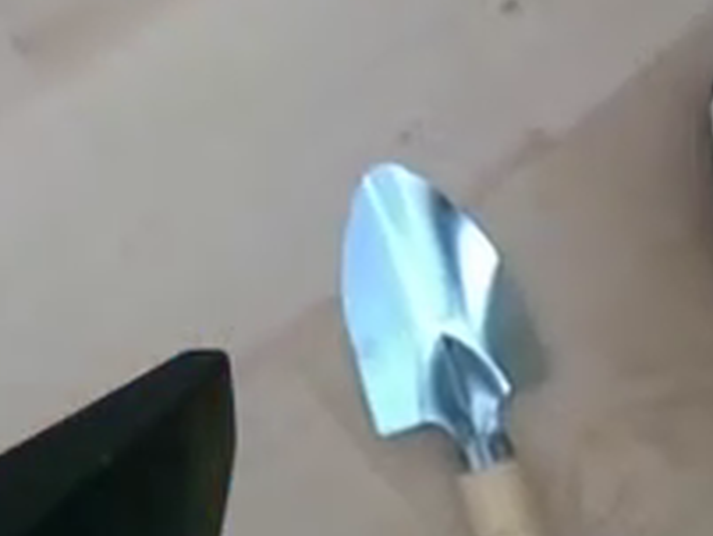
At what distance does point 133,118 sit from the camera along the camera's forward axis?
0.309 metres

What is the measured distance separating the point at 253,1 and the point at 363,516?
0.140m

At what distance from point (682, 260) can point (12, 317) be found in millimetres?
177

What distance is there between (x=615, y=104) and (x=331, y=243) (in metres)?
0.088

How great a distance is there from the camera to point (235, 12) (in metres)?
0.314

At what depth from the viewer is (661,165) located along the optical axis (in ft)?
1.027

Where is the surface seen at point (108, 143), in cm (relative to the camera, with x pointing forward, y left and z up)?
(30.8, 6.4, 3.3)

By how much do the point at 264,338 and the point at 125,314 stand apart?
3.6 cm

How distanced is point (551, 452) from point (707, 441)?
4.3 cm

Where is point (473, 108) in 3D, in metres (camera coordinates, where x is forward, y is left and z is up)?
(0.313, -0.033, 0.044)

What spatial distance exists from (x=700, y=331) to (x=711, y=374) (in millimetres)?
12

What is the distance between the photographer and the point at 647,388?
306mm

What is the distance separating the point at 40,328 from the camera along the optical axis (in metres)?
0.303

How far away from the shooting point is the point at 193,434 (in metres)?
0.096

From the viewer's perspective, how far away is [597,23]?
0.317 m

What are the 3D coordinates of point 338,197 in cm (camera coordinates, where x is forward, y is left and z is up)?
(30.9, 0.4, 1.9)

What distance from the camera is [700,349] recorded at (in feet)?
1.009

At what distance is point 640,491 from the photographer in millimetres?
303
